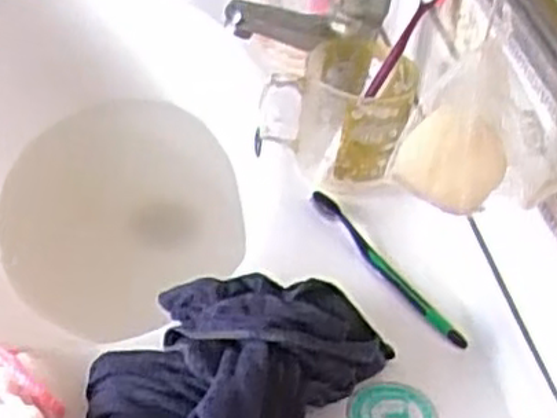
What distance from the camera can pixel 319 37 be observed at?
726 millimetres

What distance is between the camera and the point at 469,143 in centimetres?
50.5

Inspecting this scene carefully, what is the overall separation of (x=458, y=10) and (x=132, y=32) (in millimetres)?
386

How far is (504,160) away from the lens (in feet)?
1.669

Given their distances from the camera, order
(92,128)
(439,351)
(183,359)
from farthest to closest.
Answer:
(92,128)
(439,351)
(183,359)

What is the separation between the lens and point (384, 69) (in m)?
0.702

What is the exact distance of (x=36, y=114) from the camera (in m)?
1.004

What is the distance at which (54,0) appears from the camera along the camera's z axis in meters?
0.942

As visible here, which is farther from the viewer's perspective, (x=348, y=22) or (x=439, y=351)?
(x=348, y=22)

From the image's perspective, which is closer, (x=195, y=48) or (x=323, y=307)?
(x=323, y=307)

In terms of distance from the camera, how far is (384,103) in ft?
2.172

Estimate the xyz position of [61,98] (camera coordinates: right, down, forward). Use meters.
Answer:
(-0.239, -0.122, 0.997)

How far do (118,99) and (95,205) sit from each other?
12.5 centimetres

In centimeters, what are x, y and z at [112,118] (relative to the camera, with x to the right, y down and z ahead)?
(-18.2, -9.9, 99.0)

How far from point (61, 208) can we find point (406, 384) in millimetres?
572

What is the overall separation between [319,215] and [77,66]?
39.9 centimetres

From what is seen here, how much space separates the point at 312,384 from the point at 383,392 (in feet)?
0.227

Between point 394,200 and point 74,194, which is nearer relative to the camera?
point 394,200

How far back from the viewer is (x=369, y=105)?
0.658 m

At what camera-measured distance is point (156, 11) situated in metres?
0.944

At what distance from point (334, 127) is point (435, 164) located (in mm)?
188

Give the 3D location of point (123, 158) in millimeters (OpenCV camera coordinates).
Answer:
(-172, -56, 1000)

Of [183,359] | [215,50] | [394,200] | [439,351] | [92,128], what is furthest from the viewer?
[92,128]
